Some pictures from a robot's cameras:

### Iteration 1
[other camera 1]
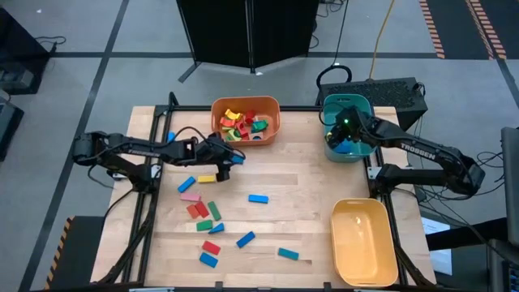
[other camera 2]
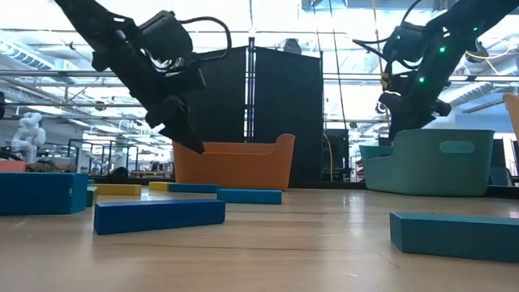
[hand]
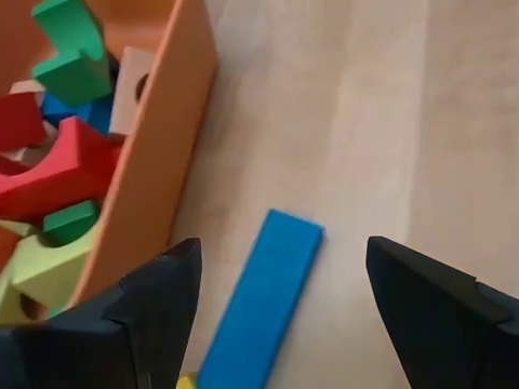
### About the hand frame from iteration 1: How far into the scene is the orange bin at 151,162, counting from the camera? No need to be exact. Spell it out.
Fifteen centimetres.


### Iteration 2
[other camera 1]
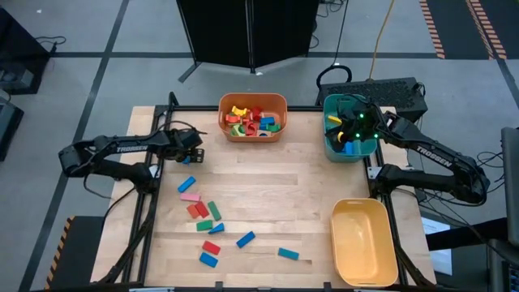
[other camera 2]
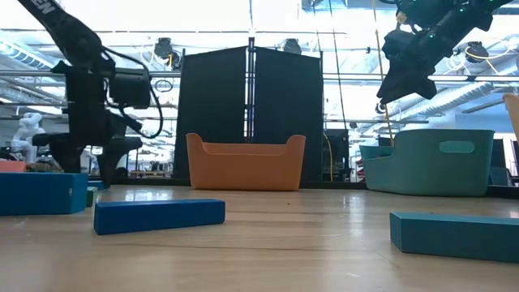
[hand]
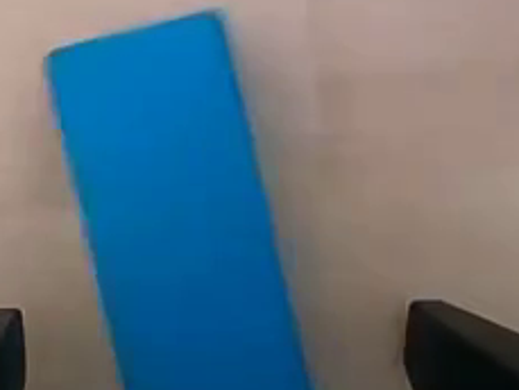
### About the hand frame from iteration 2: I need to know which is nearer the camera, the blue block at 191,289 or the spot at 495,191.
The blue block at 191,289.

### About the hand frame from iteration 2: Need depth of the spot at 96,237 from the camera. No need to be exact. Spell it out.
Nine centimetres.

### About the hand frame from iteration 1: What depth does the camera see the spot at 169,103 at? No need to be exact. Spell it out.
Sixteen centimetres.

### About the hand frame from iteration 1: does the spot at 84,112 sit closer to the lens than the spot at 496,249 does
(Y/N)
N.

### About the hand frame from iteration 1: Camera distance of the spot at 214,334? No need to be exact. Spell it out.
Eighteen centimetres.

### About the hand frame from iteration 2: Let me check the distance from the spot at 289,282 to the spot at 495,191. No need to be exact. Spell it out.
Three centimetres.

